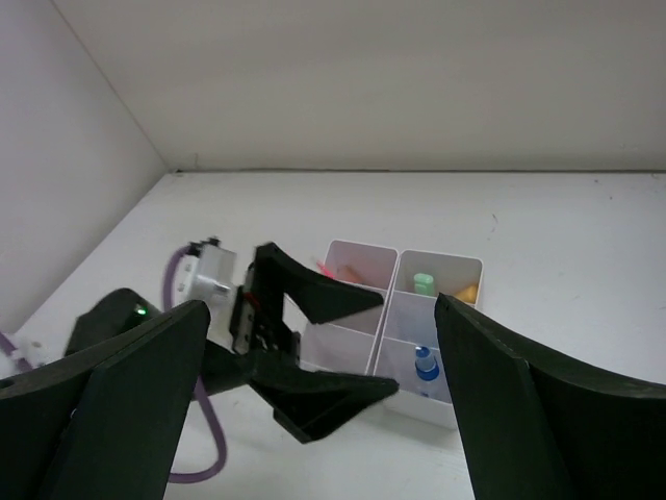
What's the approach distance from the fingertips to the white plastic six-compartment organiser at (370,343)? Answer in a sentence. For the fingertips to be even with the white plastic six-compartment organiser at (370,343), the arm must advance 0.148 metres.
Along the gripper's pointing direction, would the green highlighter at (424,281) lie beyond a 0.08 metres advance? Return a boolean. true
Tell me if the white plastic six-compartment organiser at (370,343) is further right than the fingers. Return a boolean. true
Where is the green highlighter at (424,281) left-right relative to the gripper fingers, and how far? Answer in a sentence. Compared with the fingertips, the green highlighter at (424,281) sits off to the side by 0.108 metres to the right.
